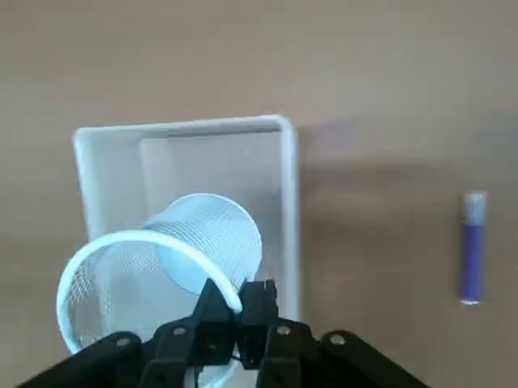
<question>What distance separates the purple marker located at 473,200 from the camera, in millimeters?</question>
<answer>344 mm</answer>
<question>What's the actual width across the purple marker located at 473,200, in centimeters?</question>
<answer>2.3 cm</answer>
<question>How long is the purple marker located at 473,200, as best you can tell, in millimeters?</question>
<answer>132 mm</answer>
